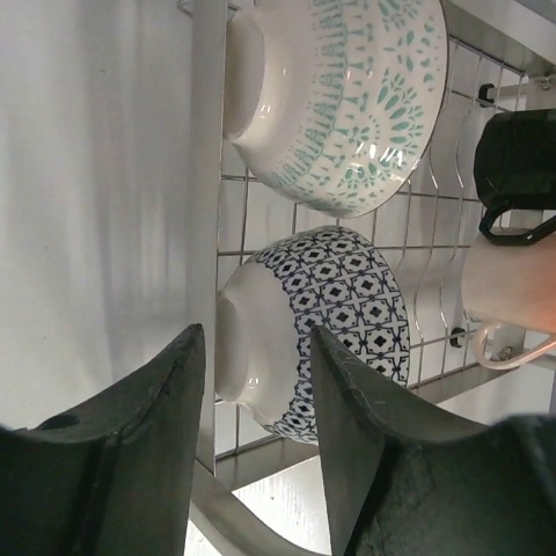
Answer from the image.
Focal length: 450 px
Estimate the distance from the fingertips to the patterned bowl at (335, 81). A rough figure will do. Around 0.09 m
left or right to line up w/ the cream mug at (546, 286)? Right
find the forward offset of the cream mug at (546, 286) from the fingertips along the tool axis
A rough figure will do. Around 0.14 m
